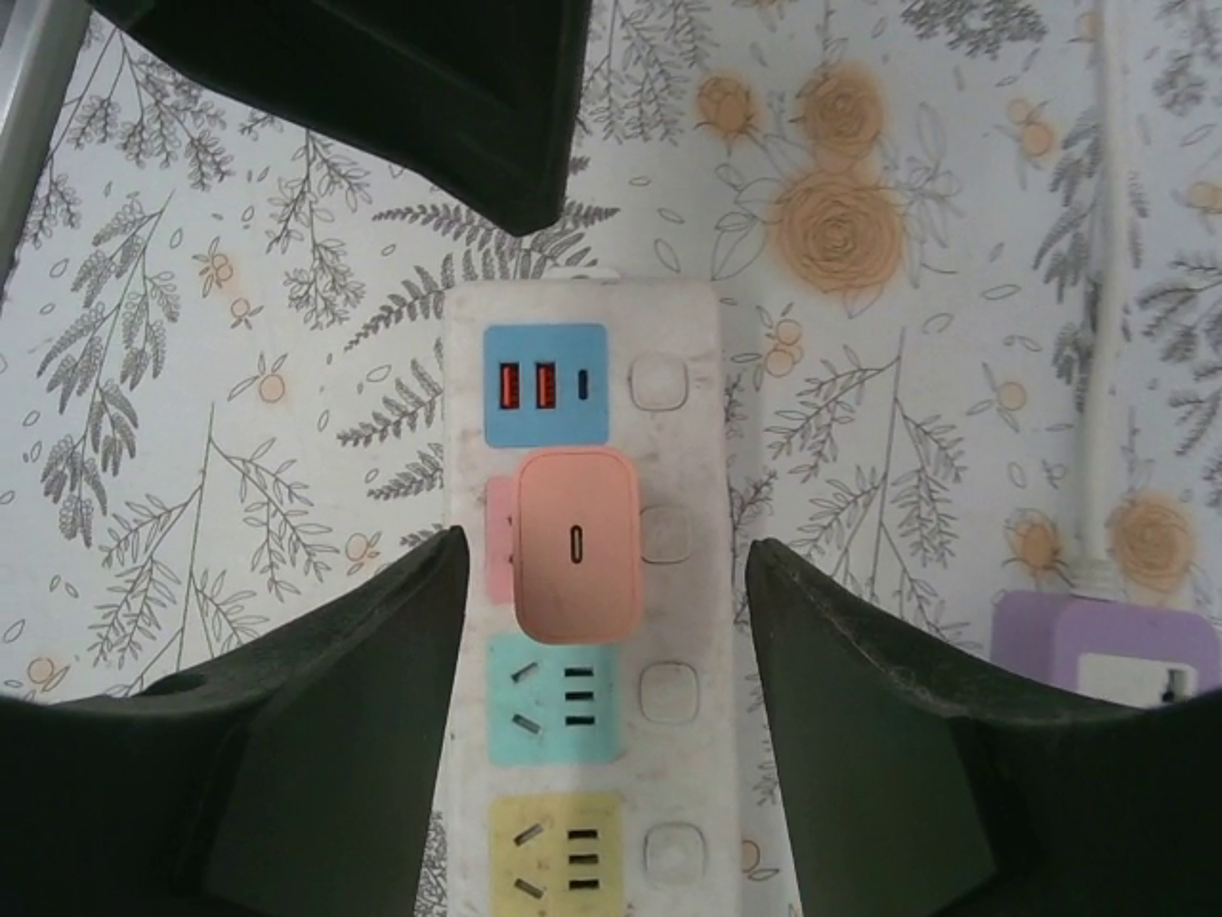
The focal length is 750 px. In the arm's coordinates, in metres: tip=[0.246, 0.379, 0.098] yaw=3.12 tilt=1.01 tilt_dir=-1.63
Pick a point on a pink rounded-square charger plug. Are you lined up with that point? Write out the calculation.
Pink rounded-square charger plug: pixel (579, 545)
Spot straight below the gripper: (602, 552)
Error right in the picture ≈ -0.005 m
Error up in the picture ≈ 0.001 m
Picture right, in the arm's axes = (cos(yaw), sin(yaw)) = (cos(3.12), sin(3.12)) = (-1.000, 0.022)
Picture up, in the arm's axes = (-sin(yaw), cos(yaw)) = (-0.022, -1.000)
Move = error right × picture right + error up × picture up = -0.005 × (-1.000, 0.022) + 0.001 × (-0.022, -1.000) = (0.005, -0.001) m
New position = tip + move = (0.246, 0.379) + (0.005, -0.001) = (0.251, 0.378) m
Length of the move = √(0.005² + (-0.001)²) = 0.005 m
Lined up (within 0.02 m)? 0.005 < 0.02, so yes
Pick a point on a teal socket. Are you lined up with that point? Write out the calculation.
Teal socket: pixel (554, 698)
Spot straight below the gripper: (602, 552)
Error right in the picture ≈ -0.010 m
Error up in the picture ≈ -0.038 m
Picture right, in the arm's axes = (cos(yaw), sin(yaw)) = (cos(3.12), sin(3.12)) = (-1.000, 0.022)
Picture up, in the arm's axes = (-sin(yaw), cos(yaw)) = (-0.022, -1.000)
Move = error right × picture right + error up × picture up = -0.010 × (-1.000, 0.022) + (-0.038) × (-0.022, -1.000) = (0.011, 0.038) m
New position = tip + move = (0.246, 0.379) + (0.011, 0.038) = (0.257, 0.417) m
Length of the move = √(0.011² + 0.038²) = 0.040 m
Lined up (within 0.02 m)? 0.040 ≥ 0.02, so no
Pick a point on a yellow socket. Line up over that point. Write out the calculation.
Yellow socket: pixel (554, 851)
Spot straight below the gripper: (602, 552)
Error right in the picture ≈ -0.009 m
Error up in the picture ≈ -0.077 m
Picture right, in the arm's axes = (cos(yaw), sin(yaw)) = (cos(3.12), sin(3.12)) = (-1.000, 0.022)
Picture up, in the arm's axes = (-sin(yaw), cos(yaw)) = (-0.022, -1.000)
Move = error right × picture right + error up × picture up = -0.009 × (-1.000, 0.022) + (-0.077) × (-0.022, -1.000) = (0.011, 0.077) m
New position = tip + move = (0.246, 0.379) + (0.011, 0.077) = (0.257, 0.456) m
Length of the move = √(0.011² + 0.077²) = 0.078 m
Lined up to begin with (within 0.02 m)? 0.078 ≥ 0.02, so no
